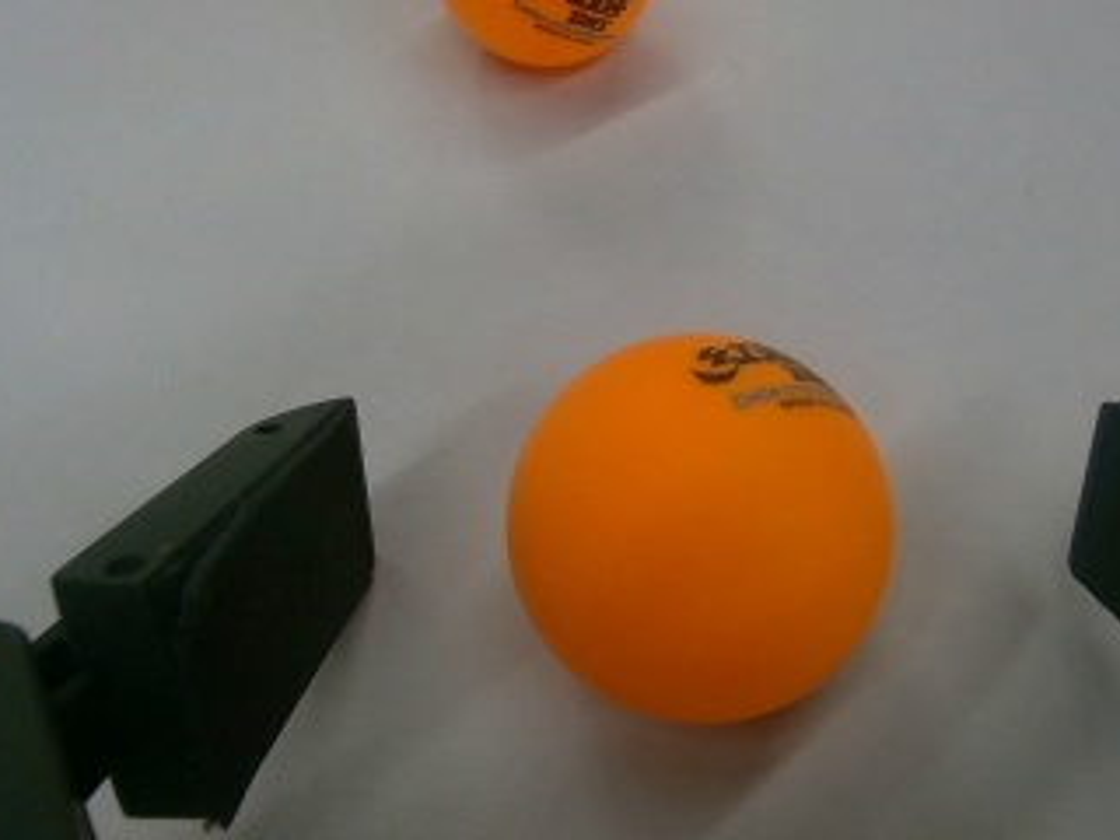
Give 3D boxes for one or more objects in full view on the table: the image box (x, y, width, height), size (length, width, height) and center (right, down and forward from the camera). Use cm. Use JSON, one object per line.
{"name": "orange ping pong ball", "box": [508, 336, 384, 388], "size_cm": [3.5, 3.2, 3.8], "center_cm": [1.3, 1.5, 8.0]}

